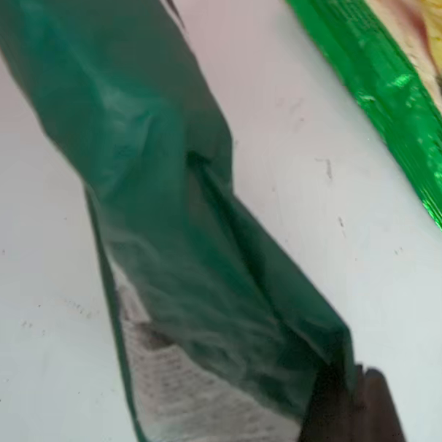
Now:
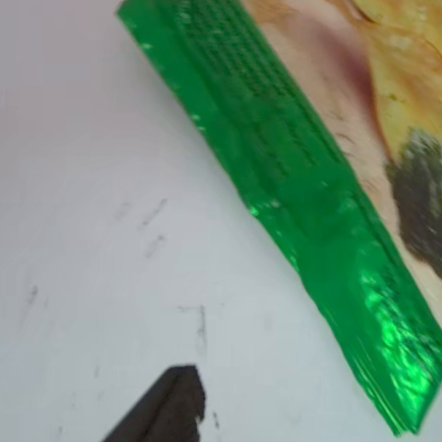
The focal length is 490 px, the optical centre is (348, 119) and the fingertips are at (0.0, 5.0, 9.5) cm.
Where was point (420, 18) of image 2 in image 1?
out of view
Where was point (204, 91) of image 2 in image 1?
[328, 32]
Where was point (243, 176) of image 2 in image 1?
[352, 81]
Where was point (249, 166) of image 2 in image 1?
[356, 75]
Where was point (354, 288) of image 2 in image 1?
[421, 142]
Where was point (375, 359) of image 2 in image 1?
[434, 186]
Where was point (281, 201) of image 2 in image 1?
[375, 96]
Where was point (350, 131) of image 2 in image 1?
[416, 54]
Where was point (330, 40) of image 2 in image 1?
[401, 3]
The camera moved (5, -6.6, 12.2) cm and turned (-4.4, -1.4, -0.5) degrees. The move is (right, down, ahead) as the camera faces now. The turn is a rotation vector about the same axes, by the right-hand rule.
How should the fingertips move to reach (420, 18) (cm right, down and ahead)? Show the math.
Same point in image 1: out of view, so can't triangulate
Depth ~ 23.0 cm
Right of the camera ~ 3.4 cm
Down from the camera ~ -4.4 cm
Offset = (right, down, depth) - fingertips = (3.4, -4.4, 23.0) - (0.0, 5.0, 9.5) = (3.4, -9.4, 13.5) cm
Between the fingers? no
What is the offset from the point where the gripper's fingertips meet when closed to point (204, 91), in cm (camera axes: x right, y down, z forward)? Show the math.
Same point in image 1: (328, 32)
Lens distortion: small
Corrected for the turn = (328, 32) rotated by (4.4, 1.4, 0.5) degrees = (341, -7)
Parallax in x = 341 - 204 = 137 px
Pixels from centre = 341 - 348 = -7 px
Depth = (focal length * move right - pixels from centre * move ahead) / parallax = (490 * 5 - (-7) * 12.2) / 137 = (2450 - (-85.4)) / 137 = 2535.4 / 137 = 18.5 cm
Right of the camera = (x - centre x) * depth / focal length = (204 - 348) * 18.5 / 490 = -5.4 cm
Down from the camera = (y - centre y) * depth / focal length = (91 - 119) * 18.5 / 490 = -1.1 cm
Offset = (right, down, depth) - fingertips = (-5.4, -1.1, 18.5) - (0.0, 5.0, 9.5) = (-5.4, -6.1, 9.0) cm
Between the fingers? no
